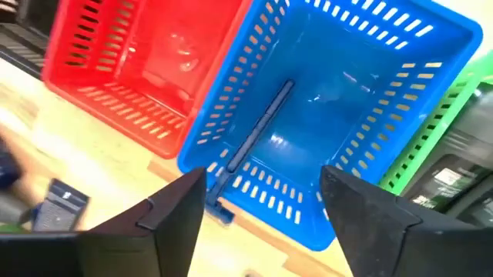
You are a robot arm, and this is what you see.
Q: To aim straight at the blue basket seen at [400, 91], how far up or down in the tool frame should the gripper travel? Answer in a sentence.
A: On the wrist cam picture, the blue basket seen at [400, 91] is away from where the fingers aim, vertically, by 2.7 cm up.
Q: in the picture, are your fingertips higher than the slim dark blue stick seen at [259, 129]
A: No.
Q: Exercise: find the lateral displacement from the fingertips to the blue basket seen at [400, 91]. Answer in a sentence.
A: The side-to-side move that centers the gripper on the blue basket seen at [400, 91] is 9.0 cm to the right.
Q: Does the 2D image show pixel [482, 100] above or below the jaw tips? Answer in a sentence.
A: In the 2D image, pixel [482, 100] is above the jaw tips.
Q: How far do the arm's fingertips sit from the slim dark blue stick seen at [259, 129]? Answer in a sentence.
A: The gap from the gripper tips to the slim dark blue stick seen at [259, 129] is around 7.1 cm.
